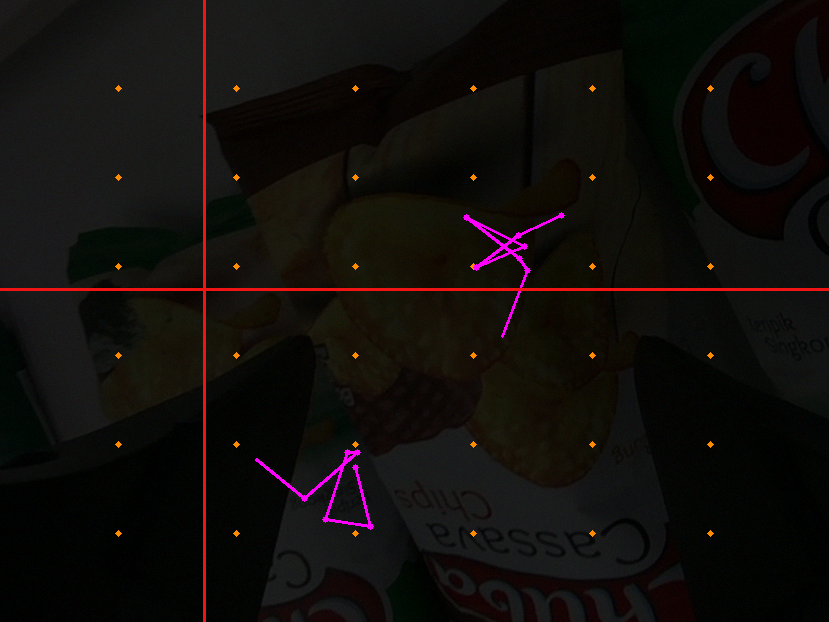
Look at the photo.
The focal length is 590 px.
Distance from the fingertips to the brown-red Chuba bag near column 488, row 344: 2.4 centimetres.
